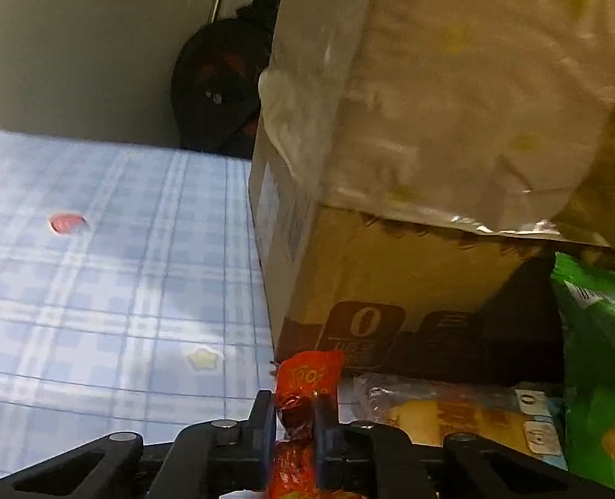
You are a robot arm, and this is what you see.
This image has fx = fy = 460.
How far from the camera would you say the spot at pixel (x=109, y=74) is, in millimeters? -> It's about 1153 millimeters away.
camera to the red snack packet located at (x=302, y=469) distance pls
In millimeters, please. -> Maybe 121 millimeters.
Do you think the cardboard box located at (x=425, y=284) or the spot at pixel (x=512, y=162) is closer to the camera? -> The spot at pixel (x=512, y=162) is closest.
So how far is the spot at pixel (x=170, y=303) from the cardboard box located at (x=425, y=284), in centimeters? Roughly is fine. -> Estimated: 14 centimeters.
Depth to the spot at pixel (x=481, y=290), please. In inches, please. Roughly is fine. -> The camera is 8 inches from the spot at pixel (x=481, y=290).
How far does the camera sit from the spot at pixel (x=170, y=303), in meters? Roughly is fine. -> Its depth is about 0.25 meters.
